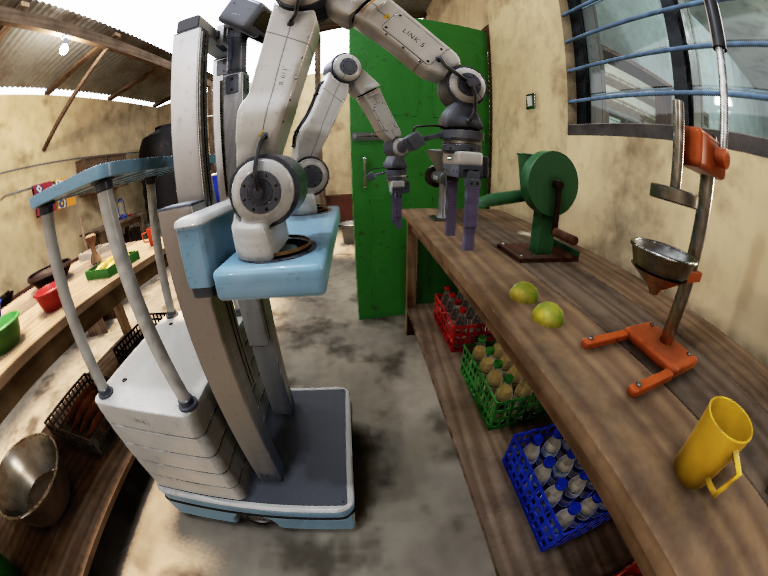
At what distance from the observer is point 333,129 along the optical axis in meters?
4.19

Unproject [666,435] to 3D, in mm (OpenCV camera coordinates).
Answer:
(370, 193, 230)

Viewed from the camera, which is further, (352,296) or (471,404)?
(352,296)

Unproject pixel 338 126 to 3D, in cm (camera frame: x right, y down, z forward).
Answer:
(-71.3, -253.2, 417.8)

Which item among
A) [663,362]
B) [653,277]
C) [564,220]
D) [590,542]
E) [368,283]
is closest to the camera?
[653,277]

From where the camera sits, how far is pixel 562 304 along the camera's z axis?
1.887ft

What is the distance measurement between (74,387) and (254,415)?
1.28 m

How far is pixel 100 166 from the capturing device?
0.30 m

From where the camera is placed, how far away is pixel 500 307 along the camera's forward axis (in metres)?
0.57

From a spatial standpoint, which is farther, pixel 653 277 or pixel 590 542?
pixel 590 542

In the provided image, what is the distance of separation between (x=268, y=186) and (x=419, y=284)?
1760 millimetres

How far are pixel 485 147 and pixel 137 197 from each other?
16.099 feet

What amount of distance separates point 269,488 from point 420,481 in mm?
562

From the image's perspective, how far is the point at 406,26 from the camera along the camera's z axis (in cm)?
31.4

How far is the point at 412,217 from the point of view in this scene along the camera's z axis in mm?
1422

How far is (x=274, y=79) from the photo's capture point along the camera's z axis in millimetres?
327

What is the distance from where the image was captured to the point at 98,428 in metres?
0.70

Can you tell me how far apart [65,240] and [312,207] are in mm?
3794

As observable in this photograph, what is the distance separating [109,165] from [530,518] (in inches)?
49.69

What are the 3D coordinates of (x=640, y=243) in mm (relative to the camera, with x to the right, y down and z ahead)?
(401, -70, 342)

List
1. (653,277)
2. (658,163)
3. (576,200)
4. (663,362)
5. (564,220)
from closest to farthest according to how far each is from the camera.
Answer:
(653,277) → (663,362) → (658,163) → (576,200) → (564,220)

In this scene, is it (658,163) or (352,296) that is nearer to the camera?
(658,163)

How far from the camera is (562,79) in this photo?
3.017 feet
